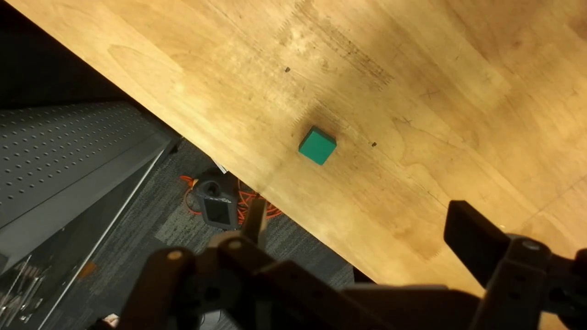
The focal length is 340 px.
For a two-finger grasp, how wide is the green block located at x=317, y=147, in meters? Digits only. 0.04
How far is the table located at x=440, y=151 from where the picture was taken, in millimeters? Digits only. 415
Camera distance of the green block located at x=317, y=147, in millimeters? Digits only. 395
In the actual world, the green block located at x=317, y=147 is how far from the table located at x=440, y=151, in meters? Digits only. 0.15
